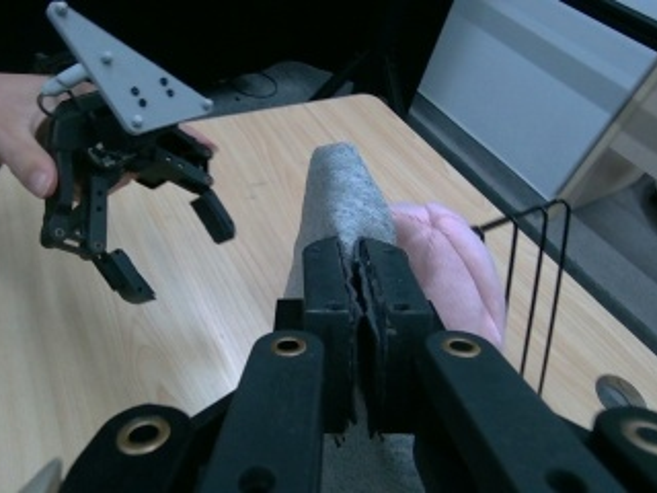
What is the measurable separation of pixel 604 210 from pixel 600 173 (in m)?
0.227

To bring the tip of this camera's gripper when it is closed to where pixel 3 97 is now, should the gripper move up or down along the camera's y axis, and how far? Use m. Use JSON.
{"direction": "up", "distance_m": 0.101}

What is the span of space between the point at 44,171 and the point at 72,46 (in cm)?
8.0

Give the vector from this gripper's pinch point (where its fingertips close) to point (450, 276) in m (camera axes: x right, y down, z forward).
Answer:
(0.066, 0.011, 0.148)

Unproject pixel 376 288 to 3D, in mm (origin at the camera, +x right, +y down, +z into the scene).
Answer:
(9, 8, 86)

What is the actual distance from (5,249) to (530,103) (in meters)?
1.527

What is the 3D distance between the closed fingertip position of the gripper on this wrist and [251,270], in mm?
357

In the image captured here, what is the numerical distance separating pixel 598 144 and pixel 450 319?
1.374 meters

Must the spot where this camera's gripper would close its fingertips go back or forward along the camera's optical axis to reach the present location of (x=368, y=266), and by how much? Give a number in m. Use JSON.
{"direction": "back", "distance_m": 0.018}

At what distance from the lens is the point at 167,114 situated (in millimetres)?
243

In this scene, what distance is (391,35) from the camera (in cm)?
151.6

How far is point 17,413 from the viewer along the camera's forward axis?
0.325m

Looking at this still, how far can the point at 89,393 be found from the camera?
346 mm

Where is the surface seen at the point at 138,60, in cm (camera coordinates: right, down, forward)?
(-10.4, -10.2, 23.9)

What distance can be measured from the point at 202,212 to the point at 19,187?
0.913ft

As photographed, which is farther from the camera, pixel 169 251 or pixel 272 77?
pixel 272 77

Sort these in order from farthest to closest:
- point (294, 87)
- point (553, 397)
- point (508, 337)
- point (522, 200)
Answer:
point (294, 87)
point (522, 200)
point (508, 337)
point (553, 397)

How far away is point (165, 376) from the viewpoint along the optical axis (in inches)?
14.47

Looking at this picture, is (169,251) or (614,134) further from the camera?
(614,134)

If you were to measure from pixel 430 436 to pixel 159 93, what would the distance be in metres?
0.235

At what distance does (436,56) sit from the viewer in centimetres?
174.0

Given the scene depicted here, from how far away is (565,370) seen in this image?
451 mm

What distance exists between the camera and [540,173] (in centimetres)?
154.2

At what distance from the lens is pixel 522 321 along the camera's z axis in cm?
48.3

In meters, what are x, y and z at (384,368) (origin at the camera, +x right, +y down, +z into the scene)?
(0.010, 0.021, 0.076)

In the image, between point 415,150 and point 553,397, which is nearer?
point 553,397

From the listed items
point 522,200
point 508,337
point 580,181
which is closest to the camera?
point 508,337
